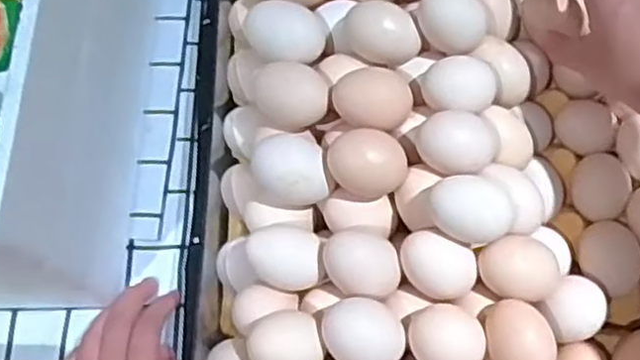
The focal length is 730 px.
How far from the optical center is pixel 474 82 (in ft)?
1.55

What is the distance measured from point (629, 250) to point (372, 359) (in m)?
0.20

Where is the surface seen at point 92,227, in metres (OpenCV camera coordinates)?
(-0.146, 0.031, 0.480)

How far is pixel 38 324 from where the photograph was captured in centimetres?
51.5

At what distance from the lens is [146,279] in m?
0.53

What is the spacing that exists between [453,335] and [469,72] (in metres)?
0.17

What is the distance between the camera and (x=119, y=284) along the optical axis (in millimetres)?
514

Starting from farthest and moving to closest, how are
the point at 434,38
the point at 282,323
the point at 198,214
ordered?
1. the point at 198,214
2. the point at 434,38
3. the point at 282,323

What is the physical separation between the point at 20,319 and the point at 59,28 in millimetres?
215

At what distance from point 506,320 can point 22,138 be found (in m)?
0.29

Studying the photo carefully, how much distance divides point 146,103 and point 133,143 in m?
0.04

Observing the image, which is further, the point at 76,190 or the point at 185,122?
the point at 185,122

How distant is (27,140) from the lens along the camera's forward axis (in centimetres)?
38.1

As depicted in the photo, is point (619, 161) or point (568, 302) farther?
point (619, 161)

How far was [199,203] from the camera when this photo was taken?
0.54 meters

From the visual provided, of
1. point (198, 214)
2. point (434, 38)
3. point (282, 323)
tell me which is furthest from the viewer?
point (198, 214)

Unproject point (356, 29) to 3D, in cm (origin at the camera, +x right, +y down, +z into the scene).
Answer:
(2.5, -10.2, 48.9)

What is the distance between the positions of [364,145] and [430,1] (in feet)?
0.36

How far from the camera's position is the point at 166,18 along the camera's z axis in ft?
1.94

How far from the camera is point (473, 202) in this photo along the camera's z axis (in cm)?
43.6

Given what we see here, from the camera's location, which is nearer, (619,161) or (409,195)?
(409,195)

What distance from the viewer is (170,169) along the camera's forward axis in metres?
0.55

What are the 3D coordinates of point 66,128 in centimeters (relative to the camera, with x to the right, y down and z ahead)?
(-14.9, -3.1, 43.8)
